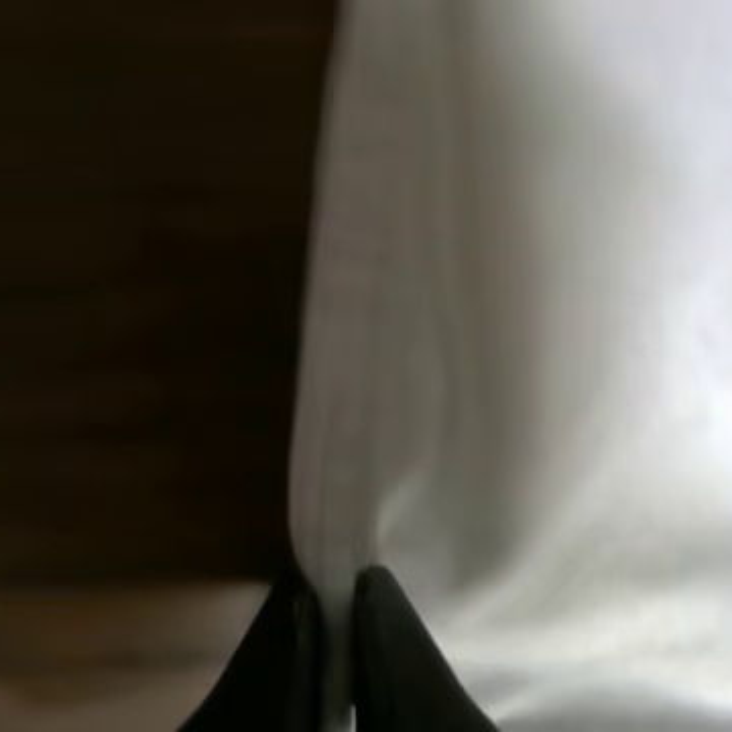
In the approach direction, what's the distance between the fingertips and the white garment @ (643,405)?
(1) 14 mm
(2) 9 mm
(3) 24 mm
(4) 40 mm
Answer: 3
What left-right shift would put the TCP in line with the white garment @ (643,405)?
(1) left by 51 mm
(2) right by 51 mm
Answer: 2
